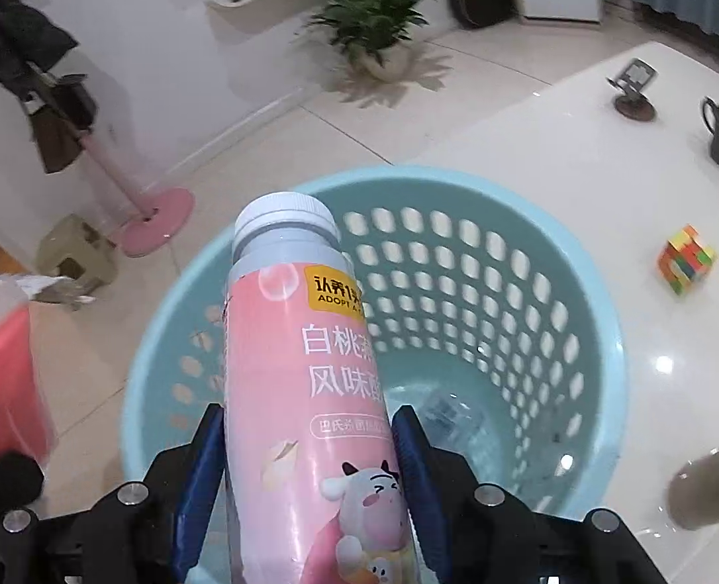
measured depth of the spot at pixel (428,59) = 170 centimeters
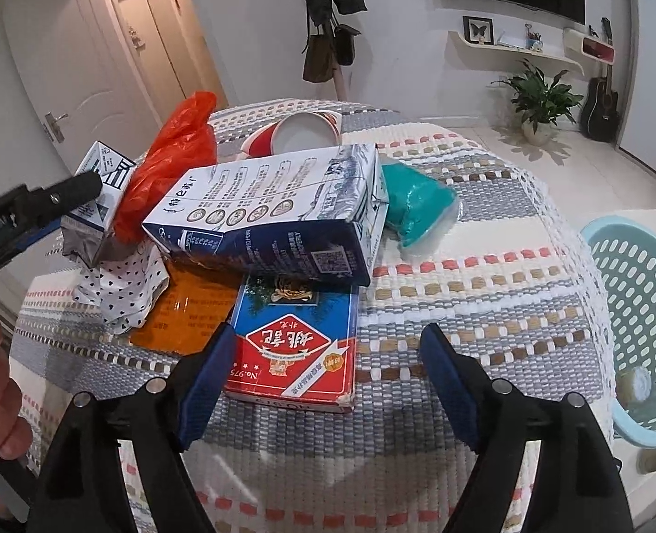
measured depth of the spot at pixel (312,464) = 10 centimeters
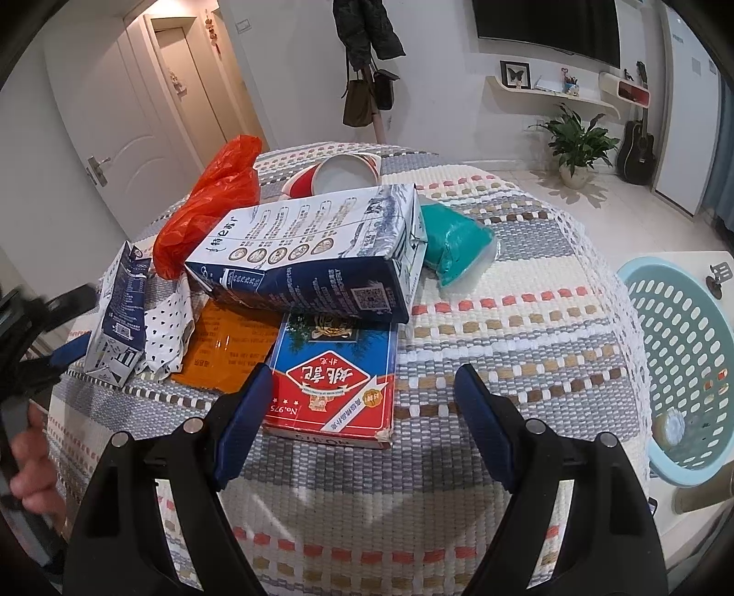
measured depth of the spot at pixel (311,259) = 11 centimeters
